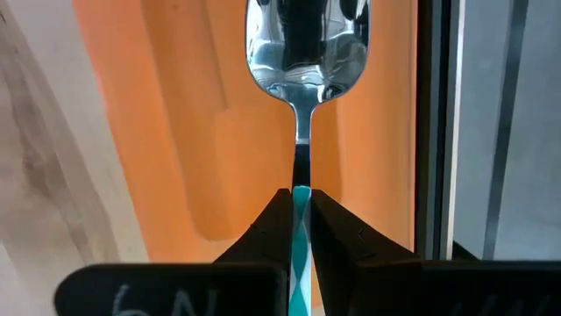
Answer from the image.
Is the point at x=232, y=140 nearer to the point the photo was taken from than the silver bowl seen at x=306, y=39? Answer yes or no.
no
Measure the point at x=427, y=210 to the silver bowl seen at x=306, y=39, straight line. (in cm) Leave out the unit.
17.6
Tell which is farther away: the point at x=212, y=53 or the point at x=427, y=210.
point at x=427, y=210
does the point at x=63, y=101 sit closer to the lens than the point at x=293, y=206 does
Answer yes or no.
no
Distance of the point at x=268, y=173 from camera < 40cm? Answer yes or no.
yes
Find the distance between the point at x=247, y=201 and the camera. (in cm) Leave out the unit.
19.5
